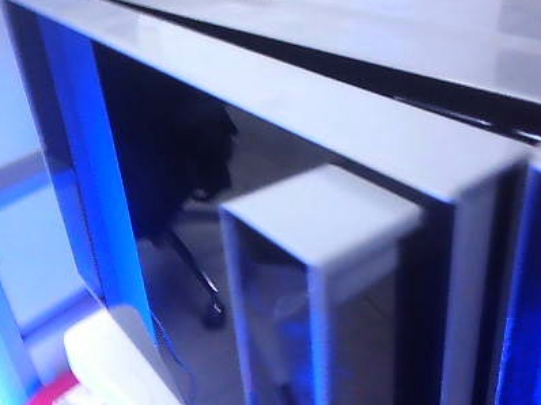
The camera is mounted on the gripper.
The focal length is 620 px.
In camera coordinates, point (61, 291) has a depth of 67.7 cm.
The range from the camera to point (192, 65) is 23.1 cm.
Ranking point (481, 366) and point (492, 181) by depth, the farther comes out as point (481, 366).
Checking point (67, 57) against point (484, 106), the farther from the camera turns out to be point (67, 57).
